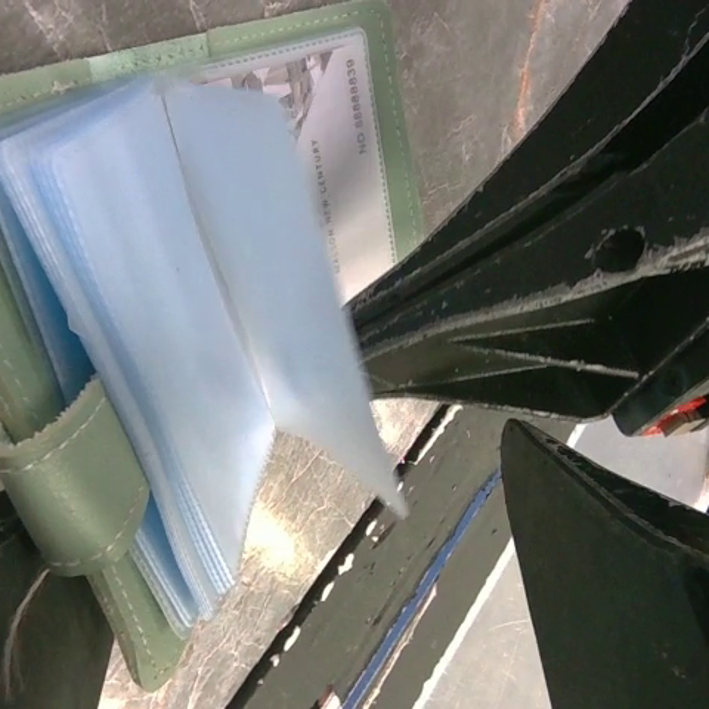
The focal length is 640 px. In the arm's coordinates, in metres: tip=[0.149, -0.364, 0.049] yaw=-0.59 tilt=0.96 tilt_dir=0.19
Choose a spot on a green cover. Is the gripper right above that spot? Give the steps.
Green cover: at (71, 473)
Going straight down, the gripper lands at: (217, 396)
Error right in the image ≈ -0.066 m
Error up in the image ≈ 0.020 m, ignoring height (the point only appears below the landing spot because of the viewpoint)
Image right, in the arm's axes = (cos(yaw), sin(yaw)) = (cos(-0.59), sin(-0.59)) = (0.831, -0.556)
Image up, in the arm's axes = (-sin(yaw), cos(yaw)) = (0.556, 0.831)
Move = error right · image right + error up · image up = -0.066 · (0.831, -0.556) + 0.020 · (0.556, 0.831) = (-0.044, 0.053) m
New position = tip + move = (0.149, -0.364) + (-0.044, 0.053) = (0.105, -0.311) m
Distance to move = √((-0.044)² + 0.053²) = 0.069 m
Lined up (within 0.02 m)? 0.069 ≥ 0.02, so no
